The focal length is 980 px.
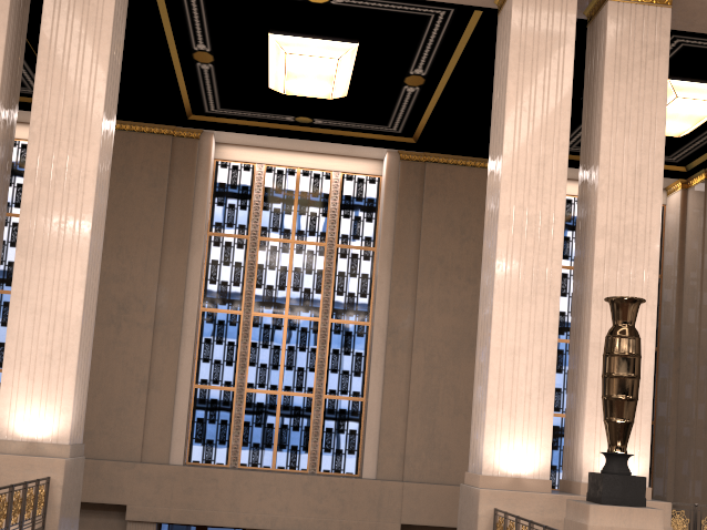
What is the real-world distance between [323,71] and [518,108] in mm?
4086

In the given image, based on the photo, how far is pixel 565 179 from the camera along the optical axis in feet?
33.6

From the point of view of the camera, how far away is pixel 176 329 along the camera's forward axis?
1631 centimetres

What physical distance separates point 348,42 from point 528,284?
15.3ft

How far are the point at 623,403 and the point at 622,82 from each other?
12.3 feet

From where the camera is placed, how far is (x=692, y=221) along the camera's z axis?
17097 millimetres

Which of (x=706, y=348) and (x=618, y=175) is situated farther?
(x=706, y=348)

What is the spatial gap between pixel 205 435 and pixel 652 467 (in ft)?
26.1

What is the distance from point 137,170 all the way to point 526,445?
941 centimetres

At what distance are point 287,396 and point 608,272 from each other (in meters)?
8.07

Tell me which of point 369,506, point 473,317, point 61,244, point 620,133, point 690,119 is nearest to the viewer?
point 61,244

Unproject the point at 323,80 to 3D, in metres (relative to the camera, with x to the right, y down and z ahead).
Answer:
(-0.42, -2.57, 13.98)

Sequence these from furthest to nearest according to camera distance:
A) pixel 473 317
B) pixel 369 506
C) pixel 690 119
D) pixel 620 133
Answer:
1. pixel 473 317
2. pixel 369 506
3. pixel 690 119
4. pixel 620 133

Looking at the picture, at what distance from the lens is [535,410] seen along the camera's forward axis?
9.80 m

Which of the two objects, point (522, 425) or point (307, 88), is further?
point (307, 88)

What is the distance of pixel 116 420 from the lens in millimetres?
15930

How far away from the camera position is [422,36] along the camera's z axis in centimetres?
1271

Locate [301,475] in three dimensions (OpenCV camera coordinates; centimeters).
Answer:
(-84, 342, 1572)

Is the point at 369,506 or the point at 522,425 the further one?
the point at 369,506

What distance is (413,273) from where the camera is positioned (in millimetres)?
16811

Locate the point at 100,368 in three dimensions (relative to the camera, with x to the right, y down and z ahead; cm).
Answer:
(-417, 171, 1605)

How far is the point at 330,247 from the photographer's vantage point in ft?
57.0

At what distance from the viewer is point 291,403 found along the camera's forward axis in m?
16.9
